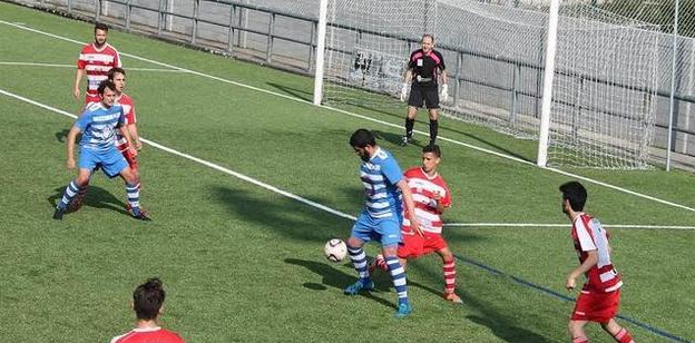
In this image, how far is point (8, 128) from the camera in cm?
2186

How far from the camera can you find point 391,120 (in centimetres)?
2728

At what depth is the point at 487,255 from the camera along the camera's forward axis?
53.9 ft

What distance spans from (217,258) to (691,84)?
16.8m

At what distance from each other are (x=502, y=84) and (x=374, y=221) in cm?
1618

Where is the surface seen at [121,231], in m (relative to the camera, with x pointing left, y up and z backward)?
(2.69, -0.71, -15.98)

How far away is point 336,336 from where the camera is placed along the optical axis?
12.5 meters

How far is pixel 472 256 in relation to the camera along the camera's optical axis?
1633cm

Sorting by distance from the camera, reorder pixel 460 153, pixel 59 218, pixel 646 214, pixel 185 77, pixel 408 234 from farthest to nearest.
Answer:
pixel 185 77
pixel 460 153
pixel 646 214
pixel 59 218
pixel 408 234

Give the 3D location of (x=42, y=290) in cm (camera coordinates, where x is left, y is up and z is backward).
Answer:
(303, -118, -1332)

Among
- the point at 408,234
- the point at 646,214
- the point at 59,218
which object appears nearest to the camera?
the point at 408,234

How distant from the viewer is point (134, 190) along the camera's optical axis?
54.0ft

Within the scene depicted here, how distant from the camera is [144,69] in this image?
101 ft

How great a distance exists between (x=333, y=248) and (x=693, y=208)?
9623 millimetres

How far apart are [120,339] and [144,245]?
7345mm

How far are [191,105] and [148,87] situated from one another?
7.05 feet

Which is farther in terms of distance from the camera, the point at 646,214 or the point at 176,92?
the point at 176,92

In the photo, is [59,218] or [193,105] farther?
[193,105]

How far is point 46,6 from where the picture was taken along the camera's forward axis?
136 feet

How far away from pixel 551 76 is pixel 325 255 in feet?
31.1

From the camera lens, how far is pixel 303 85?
31.2m

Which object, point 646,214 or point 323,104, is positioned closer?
point 646,214

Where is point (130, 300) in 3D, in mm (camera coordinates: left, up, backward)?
(2140, -1271, -13229)
